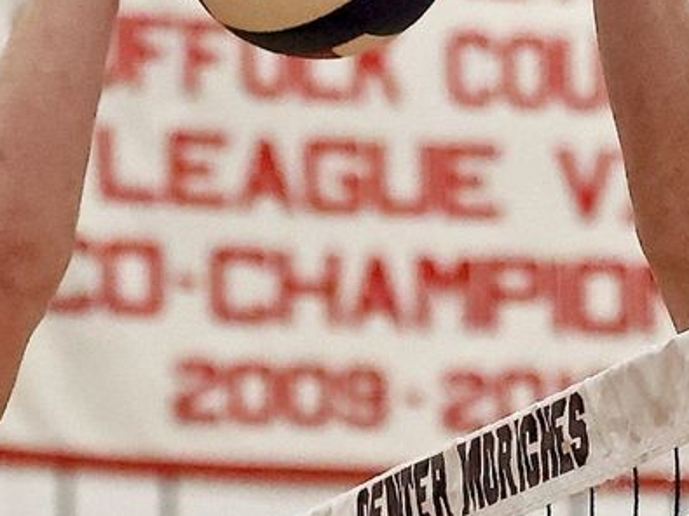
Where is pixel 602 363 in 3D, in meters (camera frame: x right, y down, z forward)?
(0.84, 0.34, 18.67)

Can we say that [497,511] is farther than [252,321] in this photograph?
No

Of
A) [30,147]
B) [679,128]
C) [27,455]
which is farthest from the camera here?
[27,455]

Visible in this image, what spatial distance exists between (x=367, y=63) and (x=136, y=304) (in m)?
1.18

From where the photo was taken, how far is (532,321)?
18.7 meters

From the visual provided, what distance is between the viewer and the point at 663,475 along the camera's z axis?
1843 cm

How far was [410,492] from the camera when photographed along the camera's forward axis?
789 cm

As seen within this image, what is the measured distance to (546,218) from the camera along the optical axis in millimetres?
18878

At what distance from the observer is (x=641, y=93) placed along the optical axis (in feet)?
22.3

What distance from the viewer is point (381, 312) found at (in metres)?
18.6

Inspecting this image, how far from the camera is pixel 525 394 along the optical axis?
61.1ft

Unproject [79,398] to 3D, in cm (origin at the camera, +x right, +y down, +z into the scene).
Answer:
(-85, 45, 1825)

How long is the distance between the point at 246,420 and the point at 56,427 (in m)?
0.64

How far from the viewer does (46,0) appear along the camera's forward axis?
228 inches

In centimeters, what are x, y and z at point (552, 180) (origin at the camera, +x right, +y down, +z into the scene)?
(69, -26, 1894)

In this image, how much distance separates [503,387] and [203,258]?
107 centimetres

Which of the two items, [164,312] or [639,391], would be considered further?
[164,312]

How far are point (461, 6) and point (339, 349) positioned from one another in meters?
1.34

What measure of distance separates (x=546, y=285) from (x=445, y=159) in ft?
1.75

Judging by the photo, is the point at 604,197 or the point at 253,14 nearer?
the point at 253,14

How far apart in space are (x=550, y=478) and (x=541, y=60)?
11.7 metres

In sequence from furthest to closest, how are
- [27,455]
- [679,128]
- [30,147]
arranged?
[27,455] → [679,128] → [30,147]

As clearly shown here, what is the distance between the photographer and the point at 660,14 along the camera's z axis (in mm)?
6812
